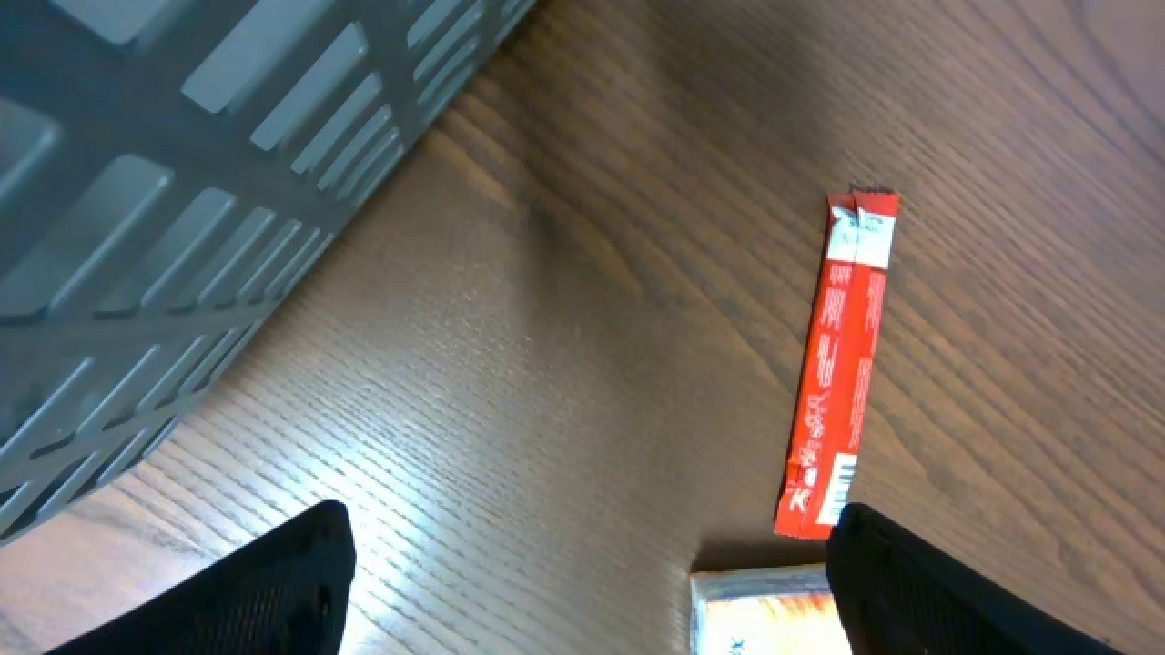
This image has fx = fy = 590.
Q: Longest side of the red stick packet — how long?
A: about 6.2 inches
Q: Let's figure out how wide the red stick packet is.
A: about 1.1 inches
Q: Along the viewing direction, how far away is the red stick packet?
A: about 10.3 inches
